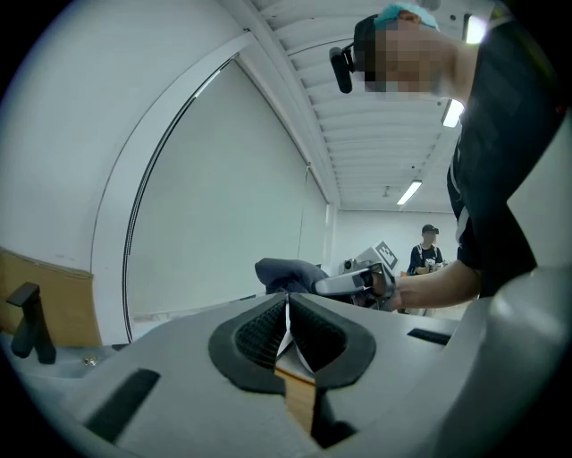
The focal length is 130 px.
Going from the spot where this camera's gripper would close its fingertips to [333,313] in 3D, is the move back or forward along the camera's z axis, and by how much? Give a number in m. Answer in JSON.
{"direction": "back", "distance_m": 0.041}

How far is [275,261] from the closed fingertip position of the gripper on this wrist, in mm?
94

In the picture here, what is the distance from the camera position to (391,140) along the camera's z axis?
1.606 metres

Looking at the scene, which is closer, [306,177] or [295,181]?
[295,181]

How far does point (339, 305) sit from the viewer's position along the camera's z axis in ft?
0.259

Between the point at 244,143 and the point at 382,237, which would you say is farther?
the point at 382,237

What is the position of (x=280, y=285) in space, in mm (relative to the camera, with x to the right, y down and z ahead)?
(-7, 90, 192)

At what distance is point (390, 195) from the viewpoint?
3.101 meters

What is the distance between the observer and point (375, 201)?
364.7cm

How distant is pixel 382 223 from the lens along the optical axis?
366.8cm

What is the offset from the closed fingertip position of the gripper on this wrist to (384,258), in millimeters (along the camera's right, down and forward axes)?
(171, 5, 97)

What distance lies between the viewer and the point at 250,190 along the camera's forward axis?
1024 millimetres

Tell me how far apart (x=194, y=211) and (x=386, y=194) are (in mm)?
3872

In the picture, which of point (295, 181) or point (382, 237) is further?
point (382, 237)

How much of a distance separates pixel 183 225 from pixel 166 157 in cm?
34.3

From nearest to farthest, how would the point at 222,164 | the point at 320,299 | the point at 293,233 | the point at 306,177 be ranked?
1. the point at 320,299
2. the point at 222,164
3. the point at 293,233
4. the point at 306,177

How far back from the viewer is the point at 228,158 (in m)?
0.816

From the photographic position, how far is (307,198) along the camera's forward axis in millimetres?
2304

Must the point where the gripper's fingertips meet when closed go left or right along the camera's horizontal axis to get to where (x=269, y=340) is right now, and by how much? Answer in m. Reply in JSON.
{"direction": "left", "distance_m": 0.018}

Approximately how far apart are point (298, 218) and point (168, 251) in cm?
157.1

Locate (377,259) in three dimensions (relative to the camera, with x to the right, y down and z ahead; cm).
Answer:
(16.4, 6.1, 20.8)

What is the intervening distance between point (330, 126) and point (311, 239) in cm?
192.1

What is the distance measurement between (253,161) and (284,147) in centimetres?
68.8

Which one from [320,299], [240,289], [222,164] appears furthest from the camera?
[240,289]

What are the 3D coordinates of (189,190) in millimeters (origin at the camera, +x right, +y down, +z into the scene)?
(-492, -178, 602)

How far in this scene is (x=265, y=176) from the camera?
1.204m

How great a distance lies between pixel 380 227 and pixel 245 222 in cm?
420.5
